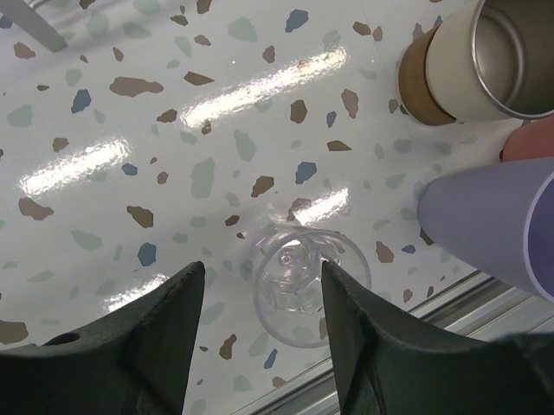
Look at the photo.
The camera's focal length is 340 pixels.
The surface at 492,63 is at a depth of 23.0 cm.
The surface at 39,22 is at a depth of 17.2 cm.
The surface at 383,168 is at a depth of 25.2 cm.
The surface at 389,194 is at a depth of 25.5 cm.
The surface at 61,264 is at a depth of 21.3 cm.
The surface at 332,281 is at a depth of 11.7 cm.
